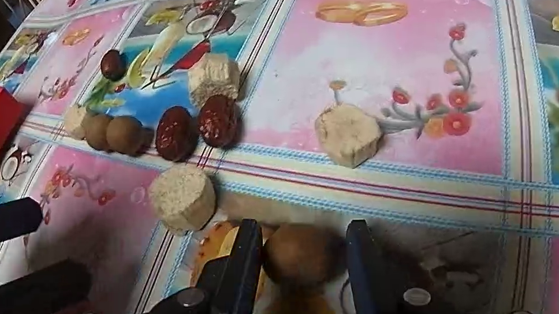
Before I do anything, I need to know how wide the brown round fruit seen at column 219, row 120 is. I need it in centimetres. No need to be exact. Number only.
2
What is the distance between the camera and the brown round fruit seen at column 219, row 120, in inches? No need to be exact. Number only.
6
